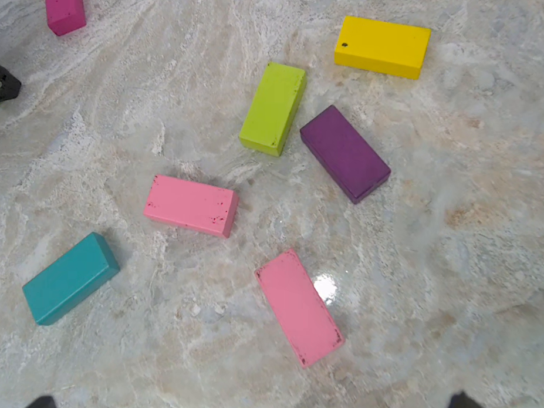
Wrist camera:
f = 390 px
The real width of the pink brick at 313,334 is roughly 2.8 cm.
